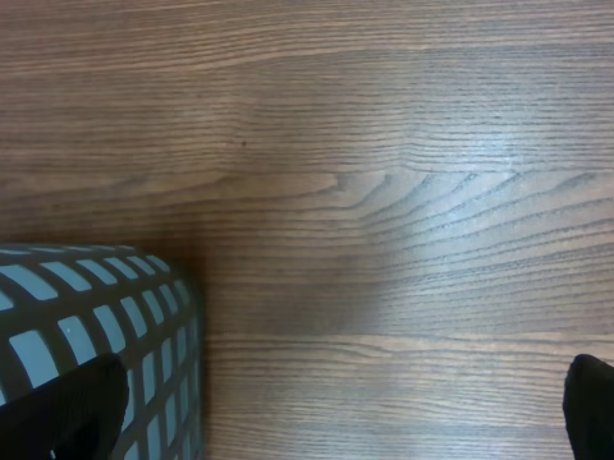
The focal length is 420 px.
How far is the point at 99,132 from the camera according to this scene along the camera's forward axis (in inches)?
13.32

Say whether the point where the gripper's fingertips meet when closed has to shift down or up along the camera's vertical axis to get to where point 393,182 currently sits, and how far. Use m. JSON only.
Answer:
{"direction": "up", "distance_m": 0.070}

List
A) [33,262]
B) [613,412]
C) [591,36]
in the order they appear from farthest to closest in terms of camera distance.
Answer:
[591,36]
[33,262]
[613,412]

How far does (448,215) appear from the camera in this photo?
301 millimetres

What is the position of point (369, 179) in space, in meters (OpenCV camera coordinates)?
(0.047, -0.038, 0.308)

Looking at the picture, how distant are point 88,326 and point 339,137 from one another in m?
0.206

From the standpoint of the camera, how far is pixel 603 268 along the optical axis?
286 millimetres

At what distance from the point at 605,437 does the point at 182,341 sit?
230mm

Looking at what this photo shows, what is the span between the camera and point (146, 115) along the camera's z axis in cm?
33.1

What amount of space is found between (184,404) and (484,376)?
0.215m

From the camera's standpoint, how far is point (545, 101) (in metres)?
0.284

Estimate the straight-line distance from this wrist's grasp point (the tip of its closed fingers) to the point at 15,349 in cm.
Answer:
10.9

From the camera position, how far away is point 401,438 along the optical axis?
1.049 ft

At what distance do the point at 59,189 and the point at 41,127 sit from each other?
0.168 feet

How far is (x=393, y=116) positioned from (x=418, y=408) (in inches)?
8.81

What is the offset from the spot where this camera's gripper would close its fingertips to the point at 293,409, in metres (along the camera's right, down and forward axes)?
(-0.017, 0.109, 0.237)

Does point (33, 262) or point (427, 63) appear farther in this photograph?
point (427, 63)

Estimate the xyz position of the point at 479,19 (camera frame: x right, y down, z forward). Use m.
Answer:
(0.123, -0.151, 0.287)

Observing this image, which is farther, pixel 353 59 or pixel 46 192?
pixel 46 192

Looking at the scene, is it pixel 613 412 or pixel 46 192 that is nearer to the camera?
pixel 613 412

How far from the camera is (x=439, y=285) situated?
0.306m

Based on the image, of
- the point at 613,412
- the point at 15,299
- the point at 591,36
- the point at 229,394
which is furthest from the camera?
the point at 229,394

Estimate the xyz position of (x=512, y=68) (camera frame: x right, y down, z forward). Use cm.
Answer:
(14.7, -11.6, 28.6)

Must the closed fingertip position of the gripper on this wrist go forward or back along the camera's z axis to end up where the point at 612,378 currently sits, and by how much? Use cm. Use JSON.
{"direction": "back", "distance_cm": 2.1}

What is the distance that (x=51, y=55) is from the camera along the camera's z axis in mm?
339

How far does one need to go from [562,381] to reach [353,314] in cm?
16.6

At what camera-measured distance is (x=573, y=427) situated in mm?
85
